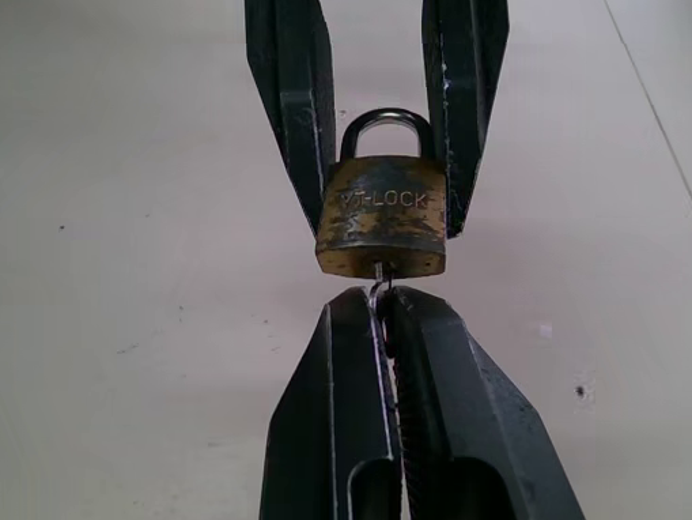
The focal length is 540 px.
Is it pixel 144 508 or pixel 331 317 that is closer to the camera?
pixel 331 317

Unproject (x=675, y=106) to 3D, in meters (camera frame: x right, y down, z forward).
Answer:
(0.174, -0.081, 0.289)

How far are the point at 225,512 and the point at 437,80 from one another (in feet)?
0.428

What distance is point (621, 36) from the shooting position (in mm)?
311

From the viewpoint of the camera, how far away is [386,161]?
0.101 meters

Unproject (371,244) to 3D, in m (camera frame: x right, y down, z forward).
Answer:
(0.004, -0.003, 0.094)

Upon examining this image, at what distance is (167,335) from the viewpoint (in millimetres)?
177

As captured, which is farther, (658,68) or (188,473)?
(658,68)

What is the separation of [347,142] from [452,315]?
0.148ft

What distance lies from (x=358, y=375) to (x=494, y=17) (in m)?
0.077

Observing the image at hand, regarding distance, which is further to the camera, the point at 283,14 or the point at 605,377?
the point at 605,377

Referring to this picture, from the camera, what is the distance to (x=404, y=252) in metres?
0.096

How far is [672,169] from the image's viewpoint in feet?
0.869

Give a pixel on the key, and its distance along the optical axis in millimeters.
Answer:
(378, 281), 99 millimeters

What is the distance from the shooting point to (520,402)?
67 millimetres

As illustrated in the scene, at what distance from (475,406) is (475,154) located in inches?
2.23

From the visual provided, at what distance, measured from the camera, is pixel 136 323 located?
0.581 feet

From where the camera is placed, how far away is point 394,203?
0.097 m
